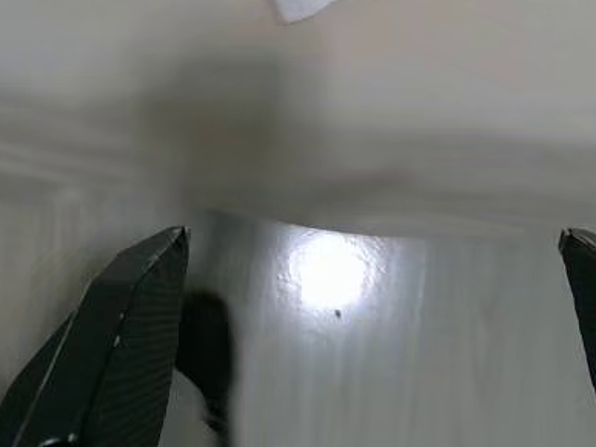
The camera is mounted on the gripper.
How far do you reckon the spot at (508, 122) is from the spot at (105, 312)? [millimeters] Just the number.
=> 179
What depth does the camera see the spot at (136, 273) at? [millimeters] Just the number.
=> 91
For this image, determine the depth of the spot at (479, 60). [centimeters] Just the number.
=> 21.8
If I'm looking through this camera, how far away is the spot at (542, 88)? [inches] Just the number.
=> 8.6
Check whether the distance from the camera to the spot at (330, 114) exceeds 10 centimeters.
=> yes
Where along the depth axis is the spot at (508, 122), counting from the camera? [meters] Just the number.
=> 0.222
